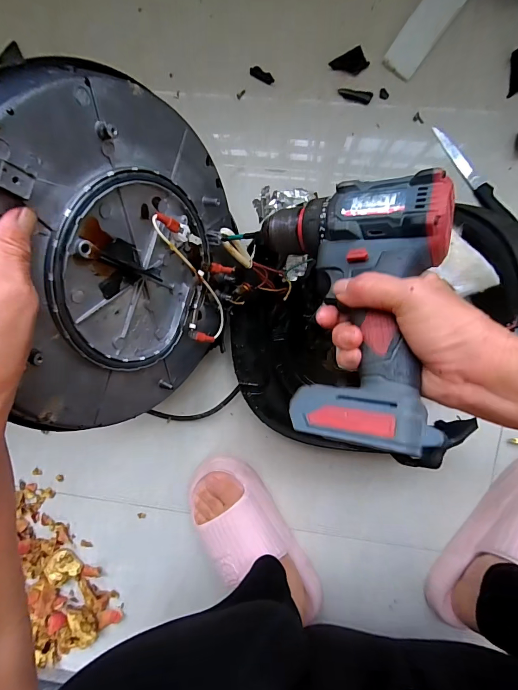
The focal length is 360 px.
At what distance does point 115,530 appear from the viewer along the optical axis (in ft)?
1.863

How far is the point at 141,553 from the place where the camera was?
22.15 inches

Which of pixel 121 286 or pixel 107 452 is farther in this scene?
pixel 107 452

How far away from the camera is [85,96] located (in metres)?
0.221

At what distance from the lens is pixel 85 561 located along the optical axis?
0.571 metres

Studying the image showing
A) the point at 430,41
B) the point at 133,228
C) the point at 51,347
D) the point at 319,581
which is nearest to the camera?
the point at 51,347

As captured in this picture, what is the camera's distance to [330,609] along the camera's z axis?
0.530m

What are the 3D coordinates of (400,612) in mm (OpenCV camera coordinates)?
(209, 396, 531)

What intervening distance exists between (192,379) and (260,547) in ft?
0.775

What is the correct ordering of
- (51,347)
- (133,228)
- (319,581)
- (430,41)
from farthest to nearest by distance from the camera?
(319,581) > (430,41) > (133,228) > (51,347)

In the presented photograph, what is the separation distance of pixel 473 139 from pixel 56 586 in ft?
2.847

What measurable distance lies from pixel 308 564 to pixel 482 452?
0.294m

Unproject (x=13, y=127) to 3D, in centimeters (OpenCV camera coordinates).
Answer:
(-13.3, -11.8, 19.5)

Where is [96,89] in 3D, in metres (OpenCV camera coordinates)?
(-0.102, -0.161, 0.226)

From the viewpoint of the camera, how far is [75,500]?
22.32 inches

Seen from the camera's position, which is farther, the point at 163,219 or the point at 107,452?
the point at 107,452

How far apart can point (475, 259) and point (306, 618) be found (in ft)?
1.668

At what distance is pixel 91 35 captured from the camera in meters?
0.461

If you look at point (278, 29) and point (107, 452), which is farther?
point (107, 452)

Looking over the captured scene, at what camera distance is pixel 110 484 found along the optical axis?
556mm

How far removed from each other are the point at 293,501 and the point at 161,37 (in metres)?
0.653

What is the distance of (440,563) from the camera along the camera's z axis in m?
0.508

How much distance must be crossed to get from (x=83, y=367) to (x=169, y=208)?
0.148 metres
